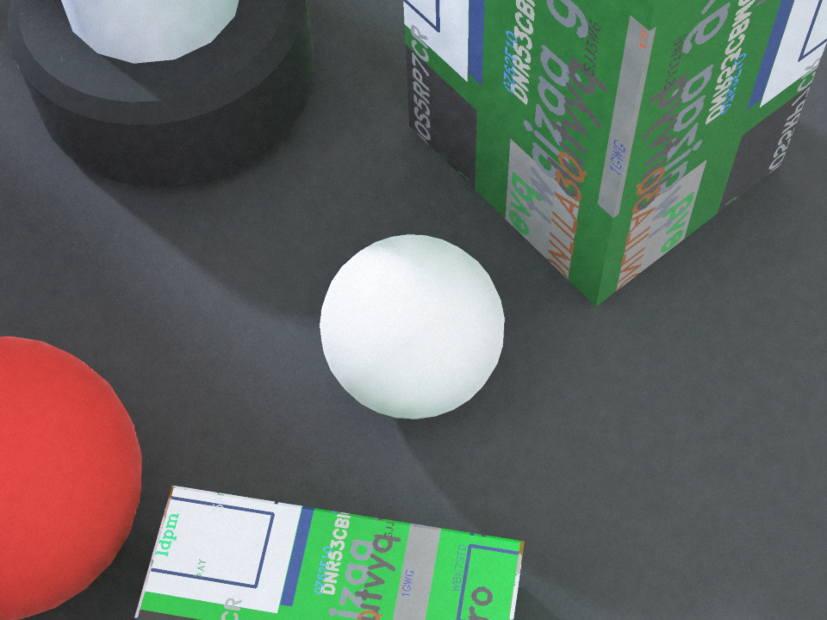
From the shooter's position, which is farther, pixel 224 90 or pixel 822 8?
pixel 224 90

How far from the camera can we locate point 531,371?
0.32 meters

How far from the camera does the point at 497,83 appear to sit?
303mm

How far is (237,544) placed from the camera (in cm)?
27.4

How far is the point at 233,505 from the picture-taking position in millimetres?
278

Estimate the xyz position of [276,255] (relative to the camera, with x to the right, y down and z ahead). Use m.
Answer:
(-0.036, -0.014, 0.342)

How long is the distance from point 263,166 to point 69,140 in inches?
2.01

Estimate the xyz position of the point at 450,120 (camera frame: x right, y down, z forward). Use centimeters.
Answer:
(0.9, -4.9, 33.6)

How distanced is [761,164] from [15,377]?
192 millimetres

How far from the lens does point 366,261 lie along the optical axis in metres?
0.29

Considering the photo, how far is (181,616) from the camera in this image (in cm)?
26.7

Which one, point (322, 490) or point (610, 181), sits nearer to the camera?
point (610, 181)

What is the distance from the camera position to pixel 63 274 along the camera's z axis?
341 mm

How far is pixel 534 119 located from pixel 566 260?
0.148 ft

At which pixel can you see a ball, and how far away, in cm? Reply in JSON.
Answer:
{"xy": [412, 326], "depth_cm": 28.5}

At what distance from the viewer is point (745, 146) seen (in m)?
0.32

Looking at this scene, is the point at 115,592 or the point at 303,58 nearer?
the point at 115,592

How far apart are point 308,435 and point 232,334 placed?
3.5cm
